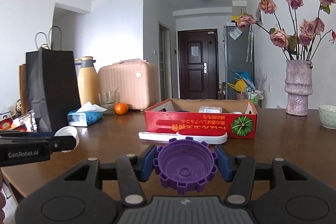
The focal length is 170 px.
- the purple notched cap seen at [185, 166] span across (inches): 1.7
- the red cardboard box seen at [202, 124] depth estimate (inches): 18.5
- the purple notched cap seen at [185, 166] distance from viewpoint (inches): 5.0
